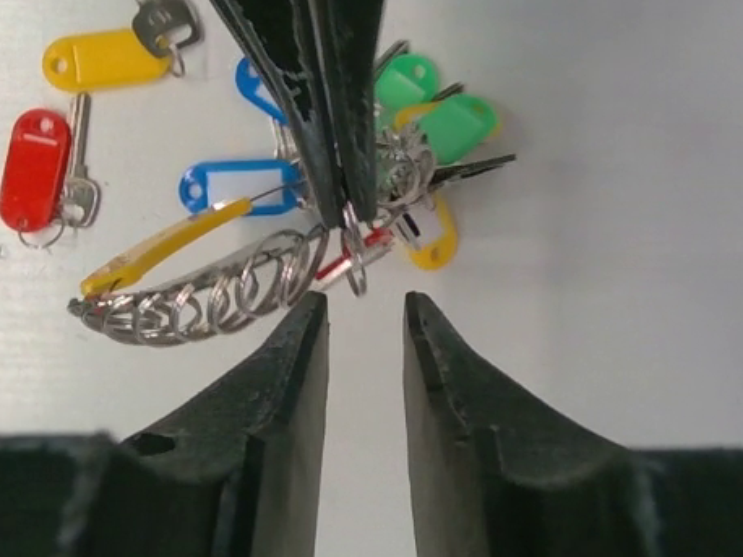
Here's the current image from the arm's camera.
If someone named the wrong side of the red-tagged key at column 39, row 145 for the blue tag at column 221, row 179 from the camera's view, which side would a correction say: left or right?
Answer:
right
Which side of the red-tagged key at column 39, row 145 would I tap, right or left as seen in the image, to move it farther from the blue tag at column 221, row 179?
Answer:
right
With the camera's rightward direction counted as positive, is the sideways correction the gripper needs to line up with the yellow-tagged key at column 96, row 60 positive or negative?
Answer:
negative
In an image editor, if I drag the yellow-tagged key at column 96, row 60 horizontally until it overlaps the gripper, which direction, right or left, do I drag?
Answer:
right
